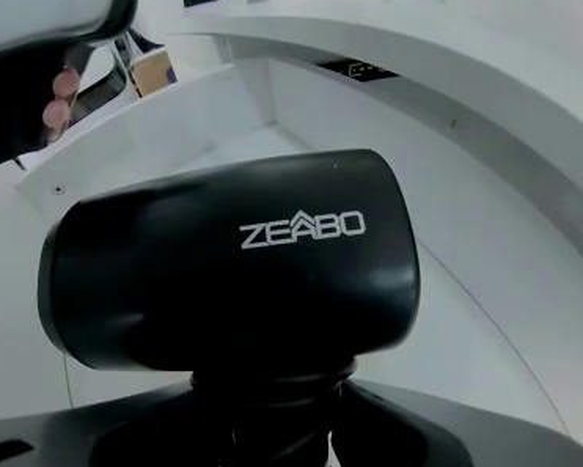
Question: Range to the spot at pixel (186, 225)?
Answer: The camera sees the spot at pixel (186, 225) at a depth of 63 mm.

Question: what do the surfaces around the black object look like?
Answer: they're plain white or pale grey panels, some of them curved.

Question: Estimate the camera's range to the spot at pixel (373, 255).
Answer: The spot at pixel (373, 255) lies at roughly 62 mm from the camera.

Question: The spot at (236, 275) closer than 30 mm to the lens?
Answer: No

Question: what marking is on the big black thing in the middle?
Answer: the word zeabo in light lettering

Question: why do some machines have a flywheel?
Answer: it stores spinning energy, which helps keep the machine's speed steady.

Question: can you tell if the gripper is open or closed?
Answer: no, the gripper's jaws aren't shown clearly enough to tell.

